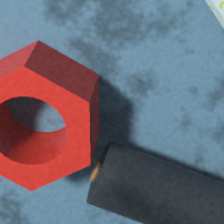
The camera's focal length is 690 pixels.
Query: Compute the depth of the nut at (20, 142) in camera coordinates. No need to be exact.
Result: 19 cm, roughly.
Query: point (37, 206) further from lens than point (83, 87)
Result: yes
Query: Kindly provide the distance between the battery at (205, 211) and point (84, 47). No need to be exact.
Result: The distance is about 5 cm.
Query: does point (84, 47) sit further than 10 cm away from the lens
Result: yes
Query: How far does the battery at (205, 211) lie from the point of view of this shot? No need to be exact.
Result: Somewhere near 19 cm.
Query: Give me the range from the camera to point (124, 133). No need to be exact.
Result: Roughly 20 cm.
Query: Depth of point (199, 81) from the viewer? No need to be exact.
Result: It's roughly 19 cm from the lens.
